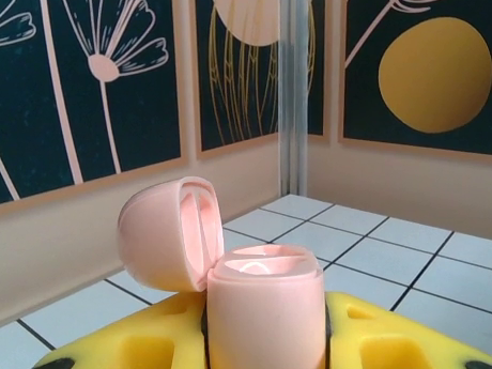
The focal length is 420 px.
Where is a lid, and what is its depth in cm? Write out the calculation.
Position in the image: (167, 233)
Edge pixels: (171, 181), (171, 291)
Size in the image = 291 − 181 = 110 px
Physical size ≈ 2.1 cm
Depth = focal length × physical size ÷ size in the image = 420 × 2.1 ÷ 110 = 8.0 cm
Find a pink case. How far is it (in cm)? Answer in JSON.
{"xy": [265, 312], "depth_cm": 6.8}
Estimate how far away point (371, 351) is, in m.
0.071
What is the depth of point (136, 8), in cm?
53.8
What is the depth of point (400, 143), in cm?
72.4
